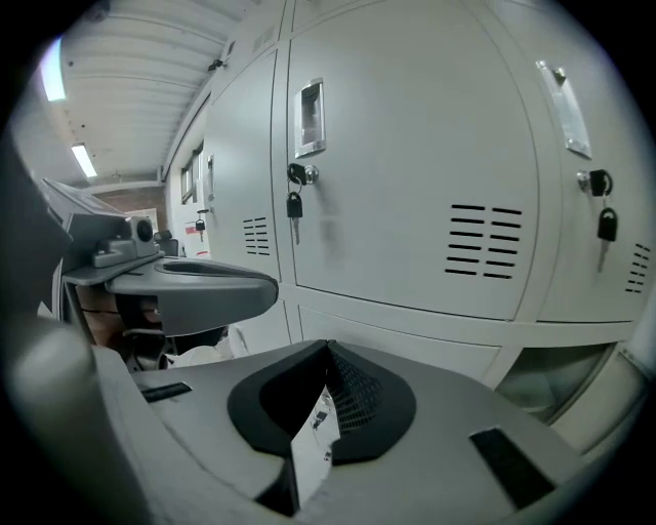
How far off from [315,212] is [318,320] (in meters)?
0.145

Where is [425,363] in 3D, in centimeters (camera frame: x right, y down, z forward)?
(11.5, 11.9, 14.5)

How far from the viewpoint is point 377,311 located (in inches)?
6.37

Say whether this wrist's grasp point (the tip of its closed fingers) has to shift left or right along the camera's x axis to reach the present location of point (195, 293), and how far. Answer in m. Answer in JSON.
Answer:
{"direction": "left", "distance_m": 0.065}

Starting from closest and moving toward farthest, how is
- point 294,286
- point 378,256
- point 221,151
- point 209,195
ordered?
point 378,256 < point 294,286 < point 221,151 < point 209,195

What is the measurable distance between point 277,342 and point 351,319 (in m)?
0.197

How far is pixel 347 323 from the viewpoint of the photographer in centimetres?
18.6

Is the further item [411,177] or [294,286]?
[294,286]

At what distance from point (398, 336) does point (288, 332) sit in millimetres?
186

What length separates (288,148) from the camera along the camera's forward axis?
167 millimetres

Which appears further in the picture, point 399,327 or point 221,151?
point 221,151

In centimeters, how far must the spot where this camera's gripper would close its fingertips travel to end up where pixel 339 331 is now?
10.1

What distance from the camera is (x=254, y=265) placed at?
25.9cm

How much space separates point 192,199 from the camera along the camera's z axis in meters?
2.245

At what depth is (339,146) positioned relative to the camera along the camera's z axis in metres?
0.137

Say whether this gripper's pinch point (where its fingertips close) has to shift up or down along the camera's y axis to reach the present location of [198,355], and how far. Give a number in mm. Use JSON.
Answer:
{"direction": "down", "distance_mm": 812}

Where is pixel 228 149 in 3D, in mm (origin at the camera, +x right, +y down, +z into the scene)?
(-196, -221, 232)

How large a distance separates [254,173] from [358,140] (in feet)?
0.539

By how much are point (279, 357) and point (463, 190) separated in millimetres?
179

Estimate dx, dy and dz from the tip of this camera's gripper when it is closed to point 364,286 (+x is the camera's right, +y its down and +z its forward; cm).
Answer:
(4.6, -2.6, 5.7)

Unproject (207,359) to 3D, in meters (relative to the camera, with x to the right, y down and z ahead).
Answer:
(-1.066, 0.863, 1.025)

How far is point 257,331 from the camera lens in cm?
32.3

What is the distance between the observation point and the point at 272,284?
10.7 centimetres

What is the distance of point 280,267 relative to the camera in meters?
0.223

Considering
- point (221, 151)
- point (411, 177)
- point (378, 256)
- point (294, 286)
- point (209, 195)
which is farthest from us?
point (209, 195)

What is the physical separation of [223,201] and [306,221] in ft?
0.729

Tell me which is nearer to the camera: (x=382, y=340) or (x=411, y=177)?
(x=411, y=177)
